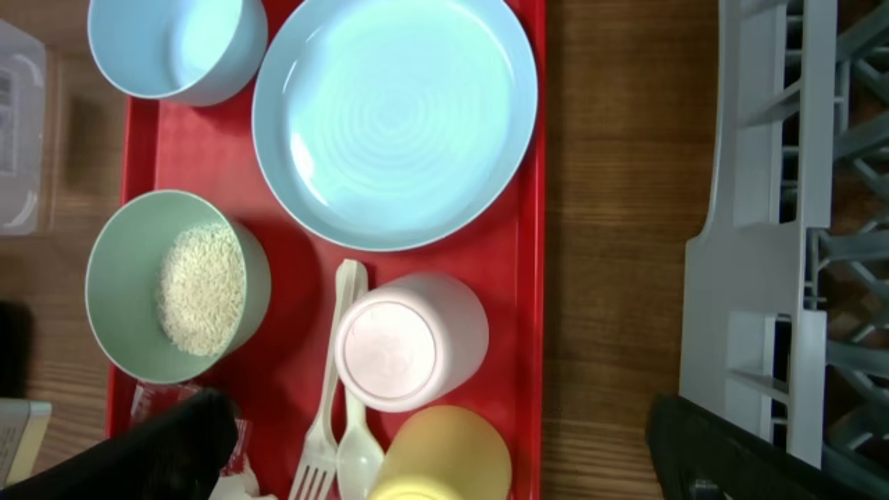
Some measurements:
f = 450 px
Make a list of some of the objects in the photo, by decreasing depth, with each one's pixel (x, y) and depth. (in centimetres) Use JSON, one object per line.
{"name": "light blue bowl", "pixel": [186, 52], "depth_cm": 33.6}
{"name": "white rice", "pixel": [200, 292], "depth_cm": 31.1}
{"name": "red tray", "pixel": [275, 378], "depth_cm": 30.6}
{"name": "green bowl", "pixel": [124, 260], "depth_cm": 30.0}
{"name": "light blue plate", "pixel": [379, 125], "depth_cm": 30.0}
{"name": "white plastic fork", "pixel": [316, 471], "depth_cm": 29.1}
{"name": "white plastic spoon", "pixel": [360, 457], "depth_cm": 27.9}
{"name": "yellow cup", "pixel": [447, 452], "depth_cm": 22.8}
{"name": "pink cup", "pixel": [413, 339], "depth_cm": 20.1}
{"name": "gray dish rack", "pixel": [757, 347], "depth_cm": 19.3}

